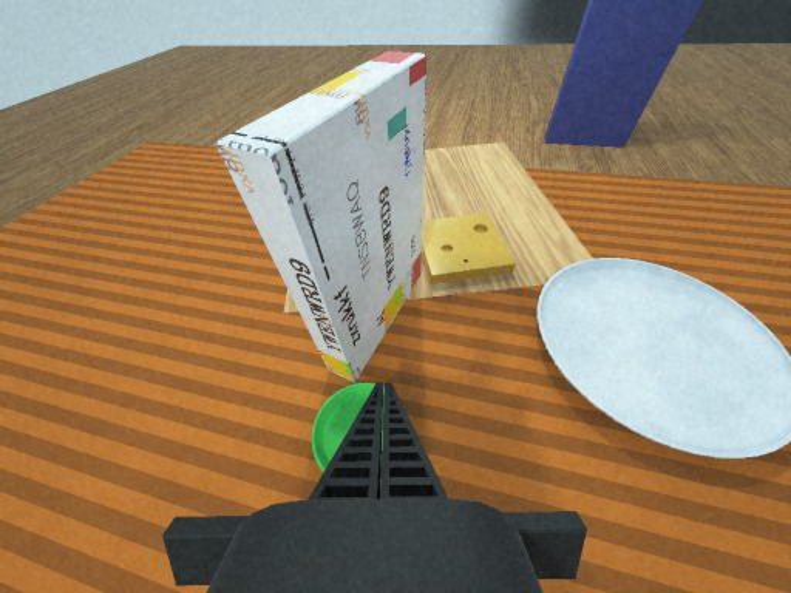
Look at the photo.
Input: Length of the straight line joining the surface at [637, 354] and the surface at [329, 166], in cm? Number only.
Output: 25.5
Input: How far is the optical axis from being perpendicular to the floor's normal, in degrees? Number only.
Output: 50
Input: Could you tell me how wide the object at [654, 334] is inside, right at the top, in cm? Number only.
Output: 16.4
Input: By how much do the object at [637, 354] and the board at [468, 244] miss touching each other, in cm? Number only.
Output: 3.2
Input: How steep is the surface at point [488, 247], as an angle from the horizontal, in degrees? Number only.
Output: 0
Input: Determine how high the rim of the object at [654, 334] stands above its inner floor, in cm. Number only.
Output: 1.0
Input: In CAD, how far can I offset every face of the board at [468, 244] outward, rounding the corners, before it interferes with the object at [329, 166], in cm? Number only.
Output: 0.8
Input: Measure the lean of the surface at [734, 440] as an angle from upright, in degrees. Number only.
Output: 68
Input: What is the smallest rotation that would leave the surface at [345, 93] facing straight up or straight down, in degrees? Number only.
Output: 1
